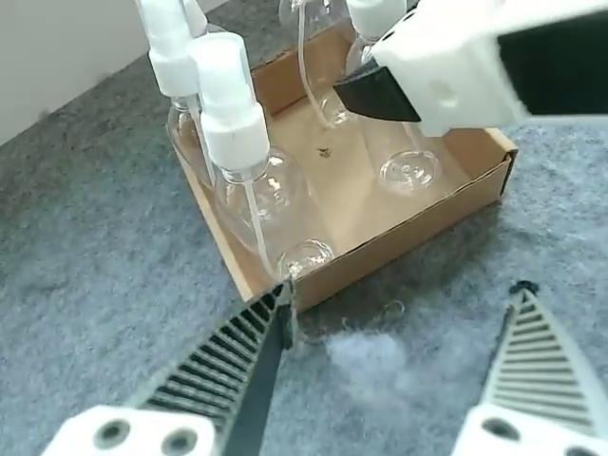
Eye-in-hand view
camera depth of the shallow brown cardboard box at (418, 223): 21.8 centimetres
the point at (293, 224)-to-point at (88, 69) depth gap: 19.9 centimetres
the point at (406, 328) z distance from camera: 22.0 centimetres
the point at (422, 380) vs the point at (174, 74) farther: The point at (422, 380)
